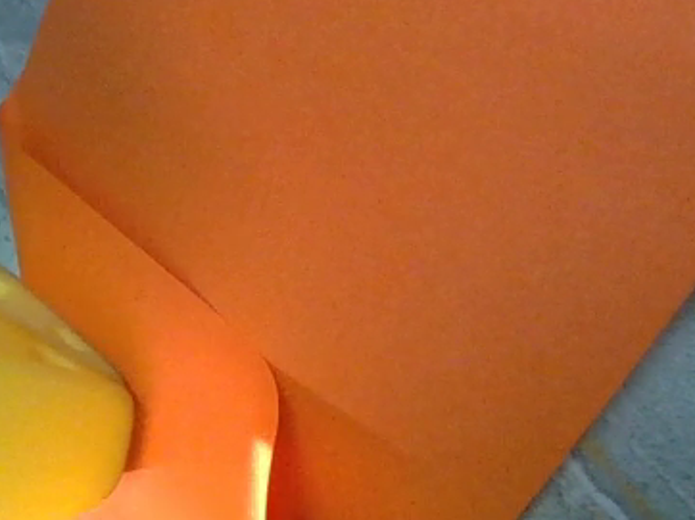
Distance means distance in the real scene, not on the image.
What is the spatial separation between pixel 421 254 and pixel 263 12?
3.7cm

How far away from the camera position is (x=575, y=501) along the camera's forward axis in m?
0.077

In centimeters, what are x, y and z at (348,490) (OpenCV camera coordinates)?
(0.0, 2.7, 8.8)

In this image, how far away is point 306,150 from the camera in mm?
91

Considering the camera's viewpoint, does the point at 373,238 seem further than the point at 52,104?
No

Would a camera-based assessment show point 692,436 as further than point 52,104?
No

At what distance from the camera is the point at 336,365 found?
0.291 feet

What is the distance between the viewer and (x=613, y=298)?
0.248ft

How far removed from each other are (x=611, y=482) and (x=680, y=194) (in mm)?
28

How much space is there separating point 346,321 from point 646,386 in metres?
0.032

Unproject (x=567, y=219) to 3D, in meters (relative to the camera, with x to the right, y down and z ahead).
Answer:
(0.022, -0.004, 0.077)

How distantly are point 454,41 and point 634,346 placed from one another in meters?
0.036

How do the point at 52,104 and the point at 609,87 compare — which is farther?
the point at 52,104

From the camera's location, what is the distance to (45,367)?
0.283 ft

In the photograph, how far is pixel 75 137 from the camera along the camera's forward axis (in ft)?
0.362

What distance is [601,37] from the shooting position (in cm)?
7.6

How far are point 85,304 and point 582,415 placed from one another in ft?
0.228

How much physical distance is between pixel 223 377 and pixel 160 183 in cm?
2.8

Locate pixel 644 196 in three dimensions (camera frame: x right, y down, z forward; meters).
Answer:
(0.028, -0.006, 0.074)

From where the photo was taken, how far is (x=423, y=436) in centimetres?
8.4

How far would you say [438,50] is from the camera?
0.083 m
